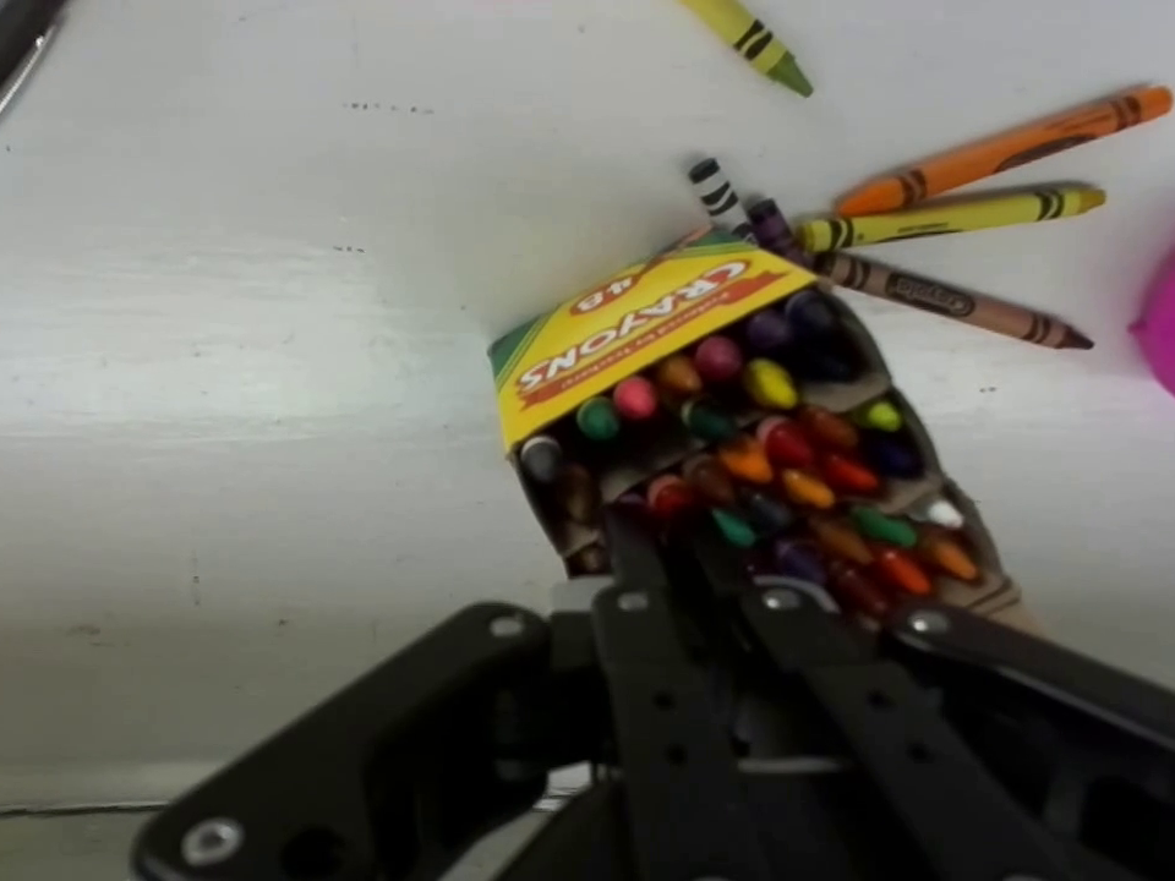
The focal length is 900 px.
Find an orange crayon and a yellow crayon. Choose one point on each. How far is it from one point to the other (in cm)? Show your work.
Orange crayon: pixel (1132, 108), depth: about 24.5 cm
Yellow crayon: pixel (832, 234), depth: about 25.3 cm
Difference in the image plane: about 8.5 cm
Depth difference = 25.3 - 24.5 = 0.8 cm
Straight-line distance = sqrt(difference in the image plane^2 + depth difference^2) = sqrt(8.5^2 + 0.8^2) = 8.5 cm
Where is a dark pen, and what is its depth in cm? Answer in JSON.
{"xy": [11, 38], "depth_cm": 22.4}
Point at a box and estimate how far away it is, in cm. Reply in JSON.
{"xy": [681, 297], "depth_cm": 20.5}
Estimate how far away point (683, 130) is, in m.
0.247
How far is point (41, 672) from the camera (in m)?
0.301
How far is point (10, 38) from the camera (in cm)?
22.4
